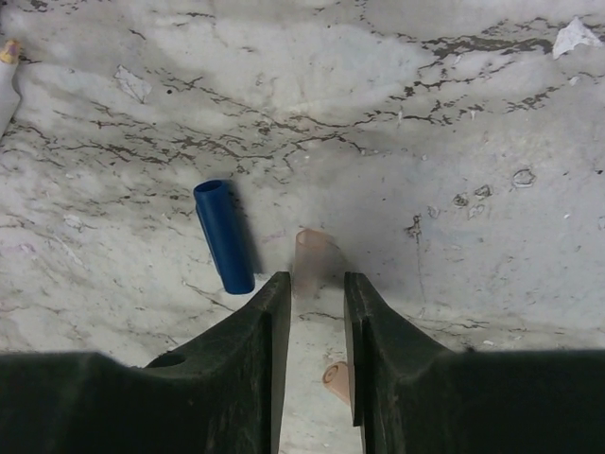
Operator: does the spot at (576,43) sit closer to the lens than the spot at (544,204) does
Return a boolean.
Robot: true
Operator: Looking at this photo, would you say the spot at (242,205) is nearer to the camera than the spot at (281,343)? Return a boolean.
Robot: false
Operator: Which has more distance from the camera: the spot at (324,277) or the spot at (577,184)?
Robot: spot at (324,277)
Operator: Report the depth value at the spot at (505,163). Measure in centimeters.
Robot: 11
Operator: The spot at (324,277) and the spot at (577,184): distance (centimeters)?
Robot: 9
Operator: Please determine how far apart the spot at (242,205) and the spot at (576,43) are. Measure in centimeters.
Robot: 11
